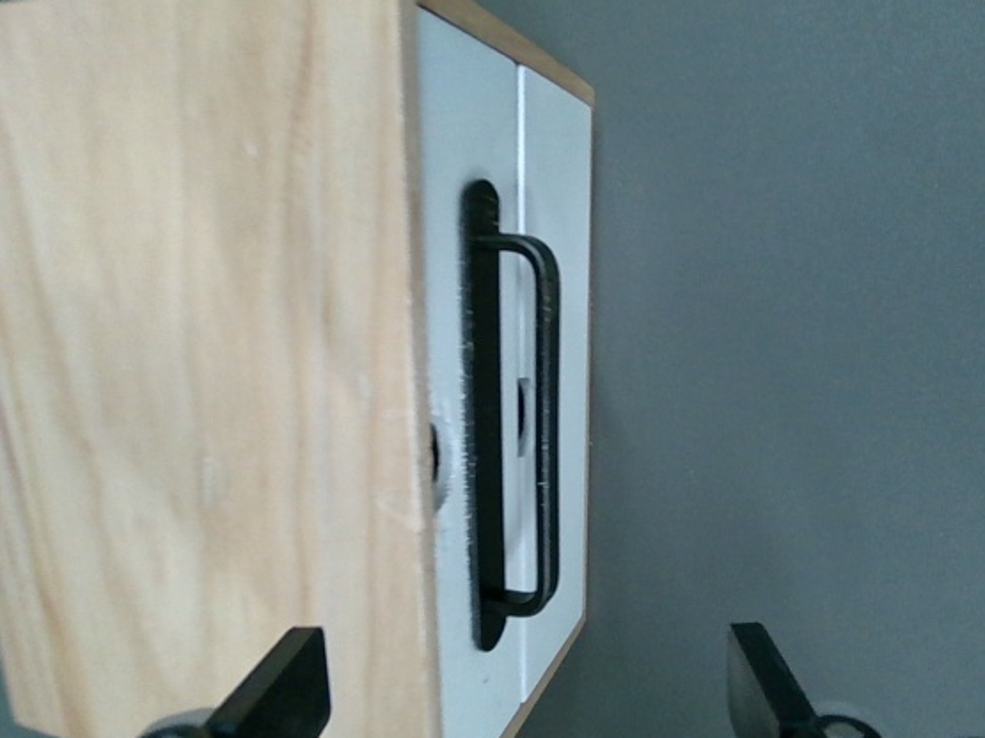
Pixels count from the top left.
What's the handle near (x=499, y=602)'s width? -> 0.037 m wide.
How long does the handle near (x=499, y=602) measure from end to end? -> Somewhere around 0.168 m.
camera to the handle near (x=499, y=602) distance pls -> Somewhere near 0.311 m.
